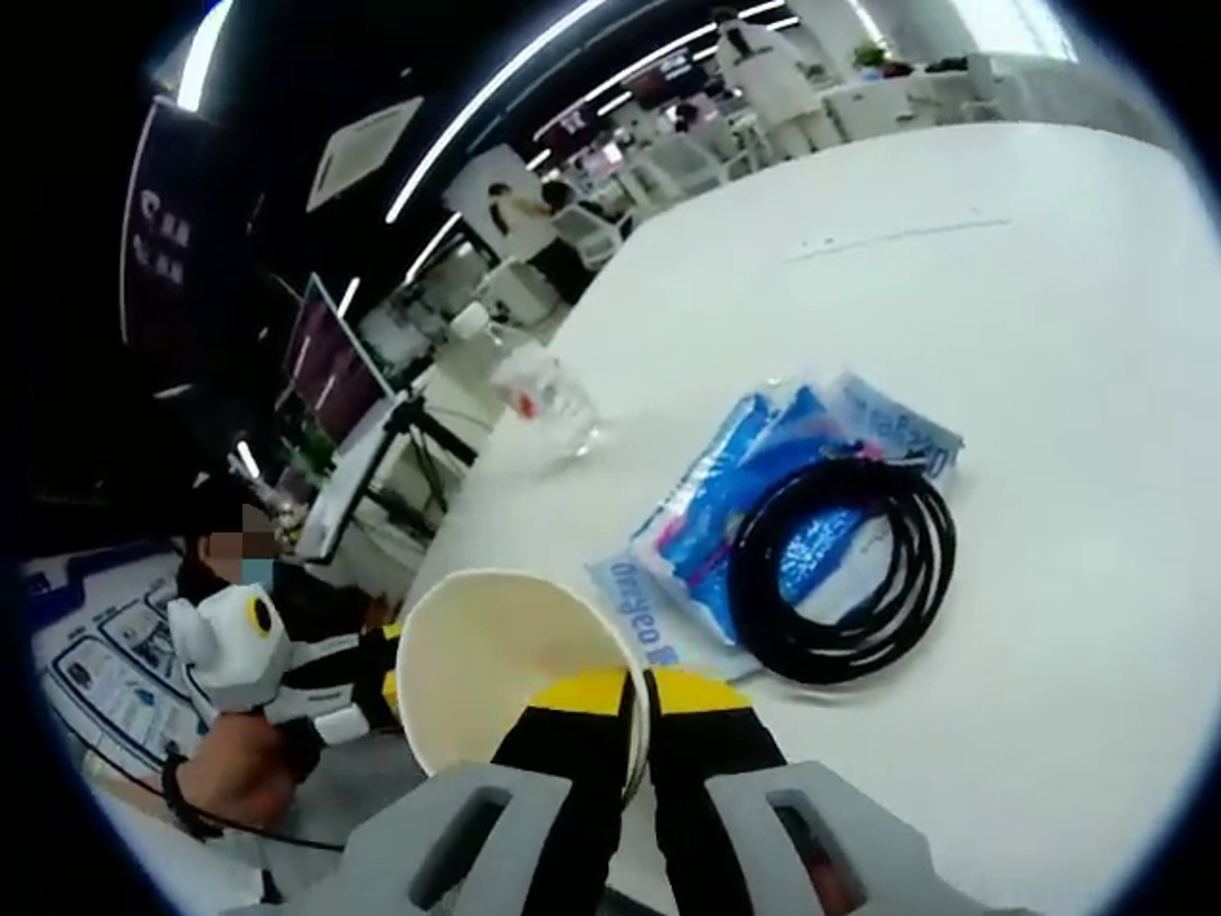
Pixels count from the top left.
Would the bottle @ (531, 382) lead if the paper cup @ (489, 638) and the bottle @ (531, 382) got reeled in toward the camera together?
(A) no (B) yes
A

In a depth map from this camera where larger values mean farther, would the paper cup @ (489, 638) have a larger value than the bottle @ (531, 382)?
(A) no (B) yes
A

